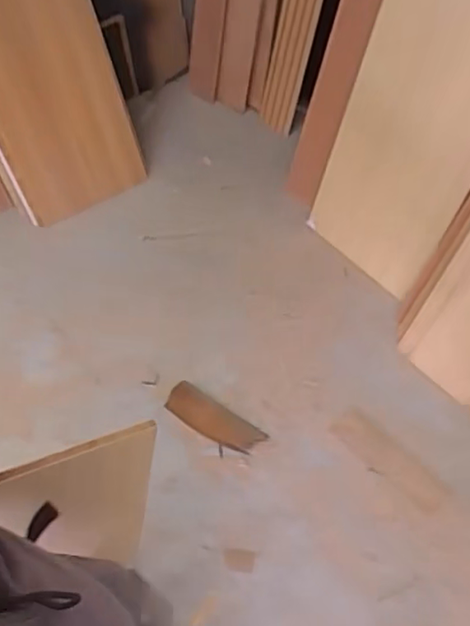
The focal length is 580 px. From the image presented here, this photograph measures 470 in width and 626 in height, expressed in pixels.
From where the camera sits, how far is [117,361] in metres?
1.747

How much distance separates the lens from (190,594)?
1.374 metres

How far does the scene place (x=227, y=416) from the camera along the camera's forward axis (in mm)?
1665

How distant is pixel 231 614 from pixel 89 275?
46.87 inches

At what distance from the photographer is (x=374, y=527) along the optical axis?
4.757ft

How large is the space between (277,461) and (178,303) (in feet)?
2.079

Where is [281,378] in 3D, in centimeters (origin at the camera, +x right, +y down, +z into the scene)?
(13.9, 21.6, 173.7)

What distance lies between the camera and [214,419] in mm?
1655

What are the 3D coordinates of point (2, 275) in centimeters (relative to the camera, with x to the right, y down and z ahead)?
(-80.8, -10.6, 203.4)

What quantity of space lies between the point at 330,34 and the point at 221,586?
1.907 m

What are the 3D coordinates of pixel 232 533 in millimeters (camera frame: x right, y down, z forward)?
(-7, 601, 1469)

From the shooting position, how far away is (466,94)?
1765 millimetres

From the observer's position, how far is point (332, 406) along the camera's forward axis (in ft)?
5.563

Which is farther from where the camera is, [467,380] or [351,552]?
[467,380]

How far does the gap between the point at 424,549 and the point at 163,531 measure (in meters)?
0.680

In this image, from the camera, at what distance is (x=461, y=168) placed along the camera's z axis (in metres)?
1.857

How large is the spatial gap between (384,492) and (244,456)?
0.397 metres

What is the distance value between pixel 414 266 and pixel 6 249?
1405 mm

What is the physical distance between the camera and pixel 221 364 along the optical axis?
1749 millimetres
